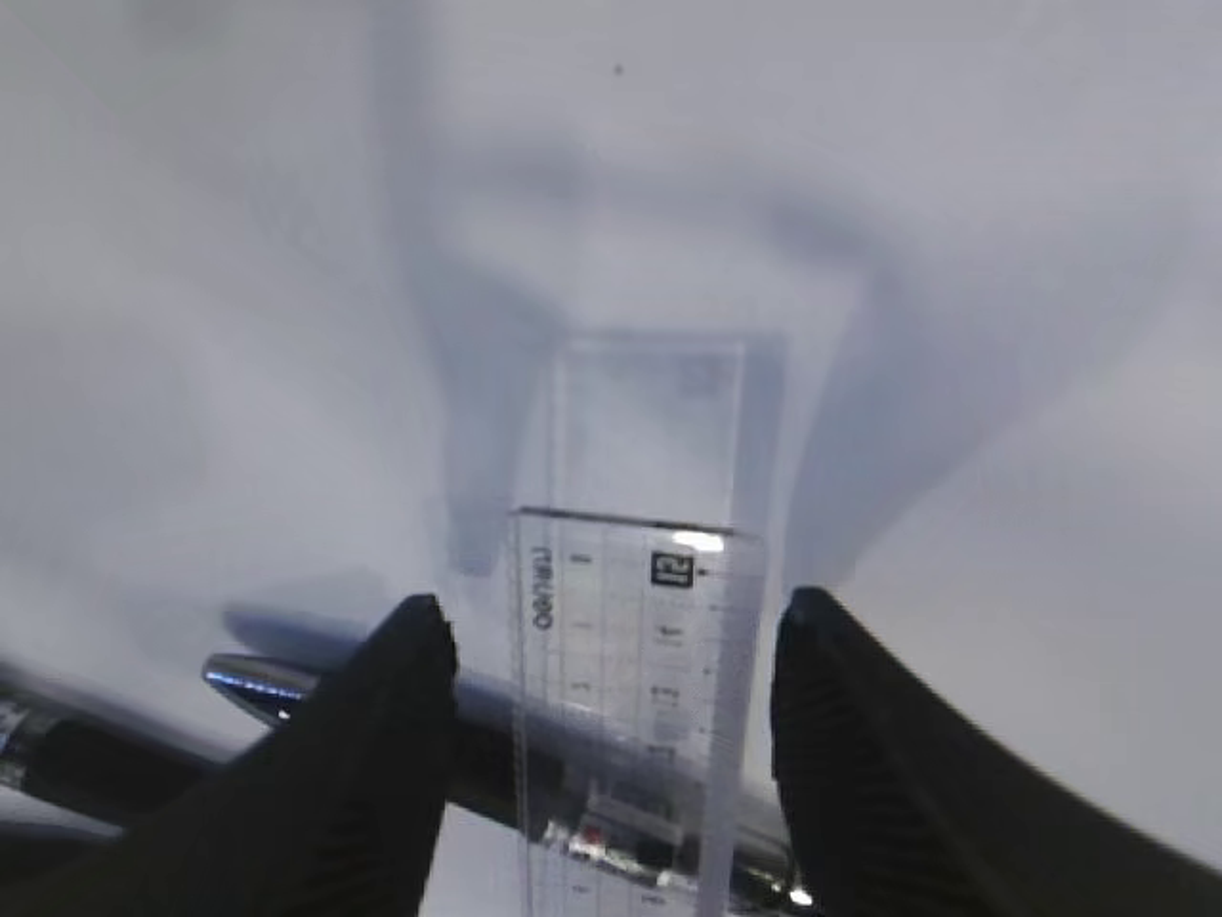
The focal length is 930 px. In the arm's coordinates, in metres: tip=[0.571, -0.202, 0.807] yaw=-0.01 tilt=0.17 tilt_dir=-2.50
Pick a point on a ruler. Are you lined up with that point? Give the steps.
Ruler: at (629, 652)
Spot straight below the gripper: (605, 618)
Error right in the image ≈ 0.004 m
Error up in the image ≈ 0.001 m
Image right, in the arm's axes = (cos(yaw), sin(yaw)) = (cos(-0.01), sin(-0.01)) = (1.000, -0.010)
Image up, in the arm's axes = (-sin(yaw), cos(yaw)) = (0.010, 1.000)
Move = error right × image right + error up × image up = 0.004 × (1.000, -0.010) + 0.001 × (0.010, 1.000) = (0.004, 0.001) m
New position = tip + move = (0.571, -0.202) + (0.004, 0.001) = (0.575, -0.201) m
Distance to move = √(0.004² + 0.001²) = 0.004 m
Lined up (within 0.02 m)? 0.004 < 0.02, so yes
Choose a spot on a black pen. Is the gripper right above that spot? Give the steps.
Black pen: at (489, 768)
Spot straight below the gripper: (605, 618)
Error right in the image ≈ -0.017 m
Error up in the image ≈ -0.029 m
Image right, in the arm's axes = (cos(yaw), sin(yaw)) = (cos(-0.01), sin(-0.01)) = (1.000, -0.010)
Image up, in the arm's axes = (-sin(yaw), cos(yaw)) = (0.010, 1.000)
Move = error right × image right + error up × image up = -0.017 × (1.000, -0.010) + (-0.029) × (0.010, 1.000) = (-0.017, -0.029) m
New position = tip + move = (0.571, -0.202) + (-0.017, -0.029) = (0.554, -0.231) m
Distance to move = √((-0.017)² + (-0.029)²) = 0.034 m
Lined up (within 0.02 m)? 0.034 ≥ 0.02, so no
